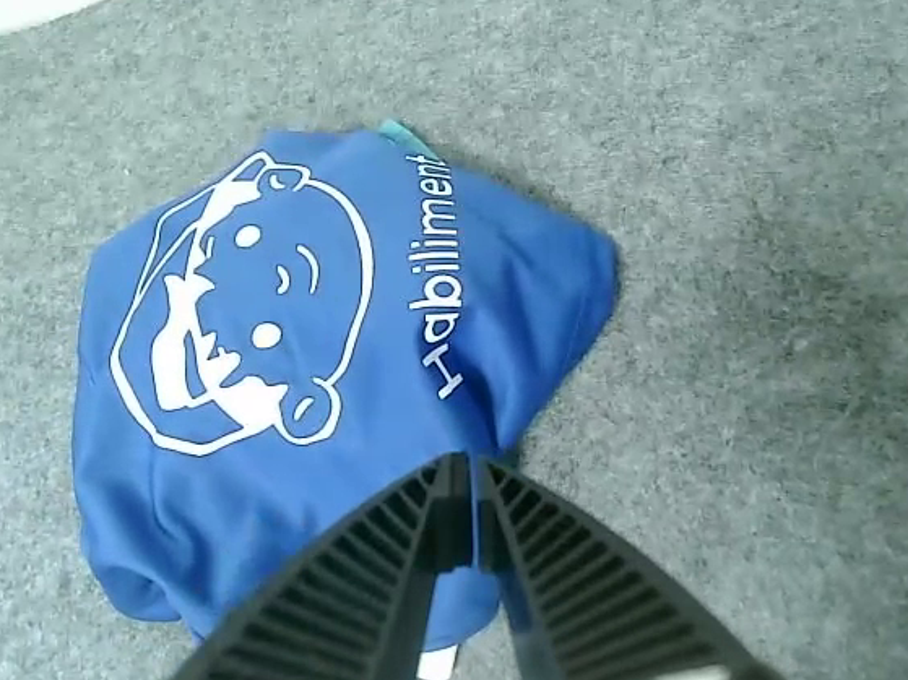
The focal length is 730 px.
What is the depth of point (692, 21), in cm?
34.8
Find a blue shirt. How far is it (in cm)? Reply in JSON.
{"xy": [324, 365], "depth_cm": 28.6}
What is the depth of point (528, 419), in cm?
30.0
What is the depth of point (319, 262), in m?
0.290
